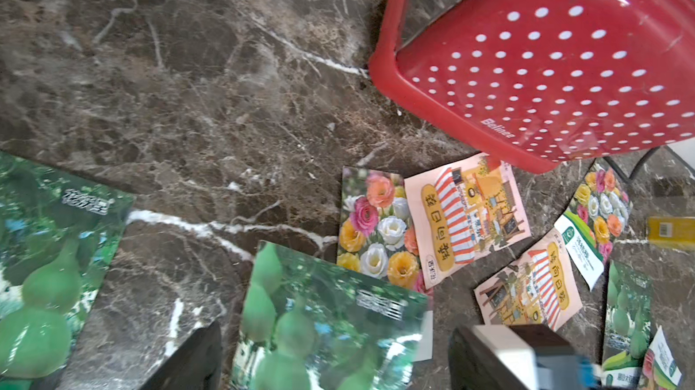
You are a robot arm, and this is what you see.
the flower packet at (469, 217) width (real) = 11.0 centimeters
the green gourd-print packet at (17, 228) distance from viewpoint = 19.2 centimeters
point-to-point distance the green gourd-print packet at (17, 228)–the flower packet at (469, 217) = 39.2 centimeters
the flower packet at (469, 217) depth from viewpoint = 34.3 centimeters
